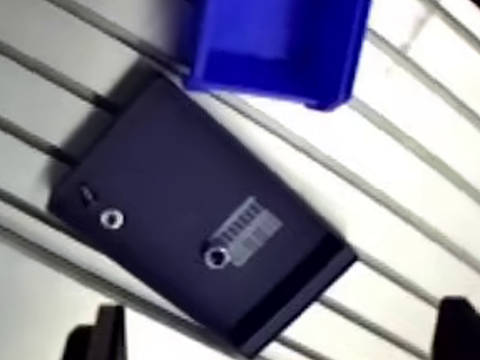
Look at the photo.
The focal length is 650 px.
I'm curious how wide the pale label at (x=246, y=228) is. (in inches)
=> Around 1.7 inches, I'd say.
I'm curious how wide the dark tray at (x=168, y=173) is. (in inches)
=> Around 5.1 inches, I'd say.
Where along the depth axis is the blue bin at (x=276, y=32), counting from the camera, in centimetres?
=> Somewhere near 43.8 centimetres.
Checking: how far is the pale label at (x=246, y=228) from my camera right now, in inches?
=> Estimated at 19.5 inches.
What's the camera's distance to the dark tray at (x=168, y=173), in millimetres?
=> Depth: 475 millimetres.
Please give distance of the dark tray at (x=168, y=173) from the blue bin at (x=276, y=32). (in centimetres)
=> About 13.1 centimetres, straight-line.
